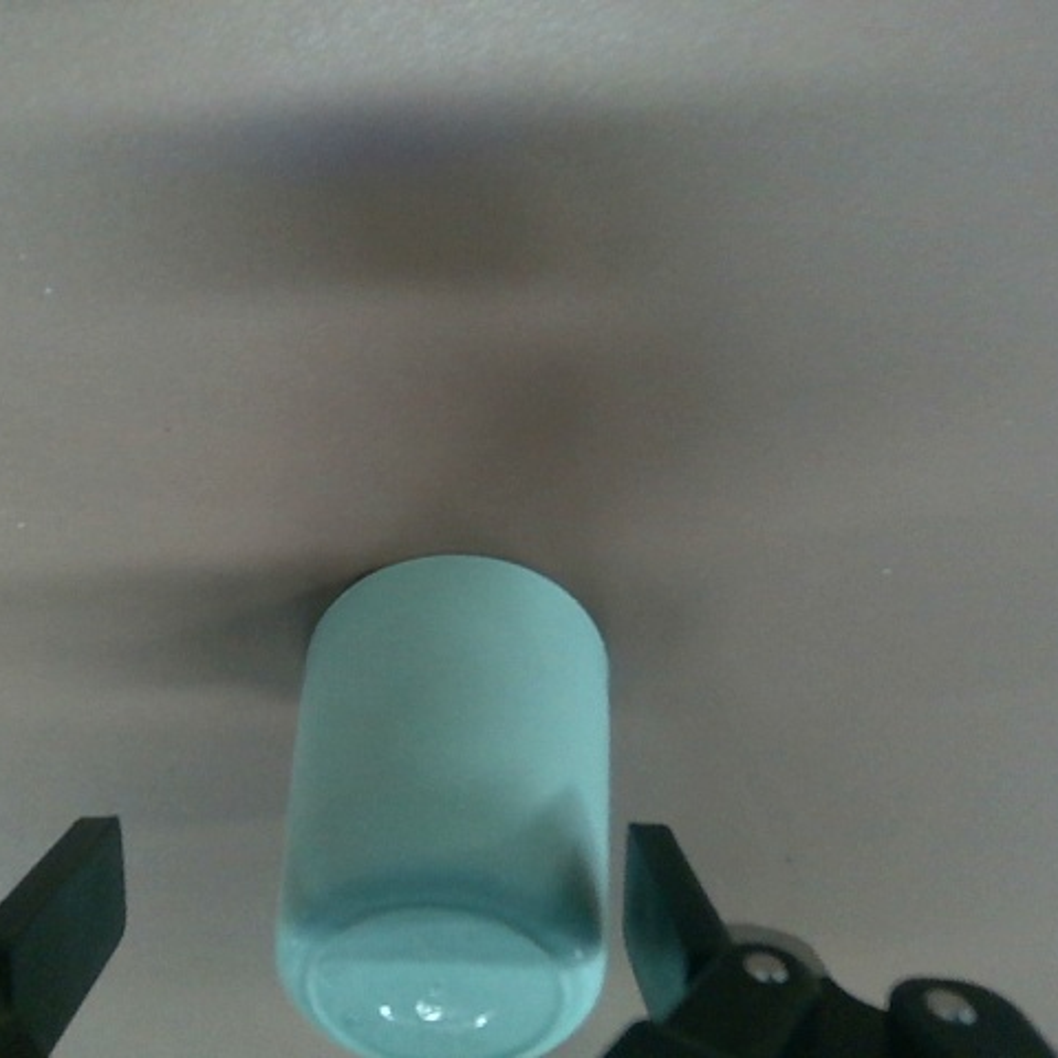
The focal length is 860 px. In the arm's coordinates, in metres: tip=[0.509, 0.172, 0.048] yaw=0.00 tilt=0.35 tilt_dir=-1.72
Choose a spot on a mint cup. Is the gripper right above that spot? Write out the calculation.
Mint cup: at (444, 805)
Going straight down, the gripper lands at: (383, 842)
Error right in the image ≈ 0.012 m
Error up in the image ≈ 0.022 m
Image right, in the arm's axes = (cos(yaw), sin(yaw)) = (cos(0.00), sin(0.00)) = (1.000, 0.000)
Image up, in the arm's axes = (-sin(yaw), cos(yaw)) = (0.000, 1.000)
Move = error right × image right + error up × image up = 0.012 × (1.000, 0.000) + 0.022 × (0.000, 1.000) = (0.012, 0.022) m
Target = tip + move = (0.509, 0.172) + (0.012, 0.022) = (0.521, 0.194) m
Distance to move = √(0.012² + 0.022²) = 0.025 m
Lined up (within 0.02 m)? 0.025 ≥ 0.02, so no
